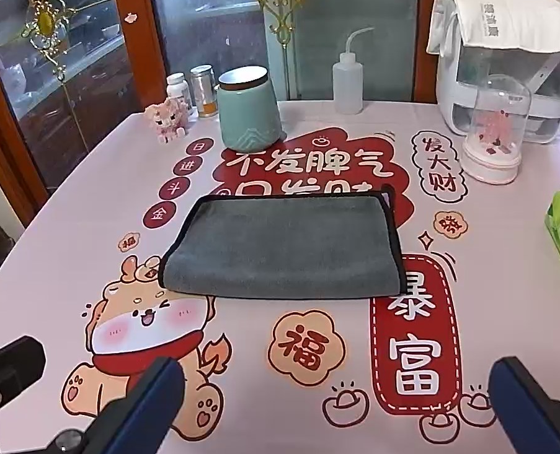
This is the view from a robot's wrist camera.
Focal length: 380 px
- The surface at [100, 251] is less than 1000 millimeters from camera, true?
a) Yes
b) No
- a) Yes
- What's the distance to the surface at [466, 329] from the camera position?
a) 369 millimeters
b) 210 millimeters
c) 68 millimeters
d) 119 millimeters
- a) 369 millimeters
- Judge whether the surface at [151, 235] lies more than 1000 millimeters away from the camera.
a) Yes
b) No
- b) No
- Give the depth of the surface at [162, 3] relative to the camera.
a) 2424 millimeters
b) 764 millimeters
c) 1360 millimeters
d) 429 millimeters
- b) 764 millimeters
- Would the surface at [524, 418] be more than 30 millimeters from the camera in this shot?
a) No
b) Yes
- b) Yes
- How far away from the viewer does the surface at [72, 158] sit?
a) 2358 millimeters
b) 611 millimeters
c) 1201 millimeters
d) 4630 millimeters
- c) 1201 millimeters
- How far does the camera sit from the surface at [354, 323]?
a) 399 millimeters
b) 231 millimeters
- a) 399 millimeters
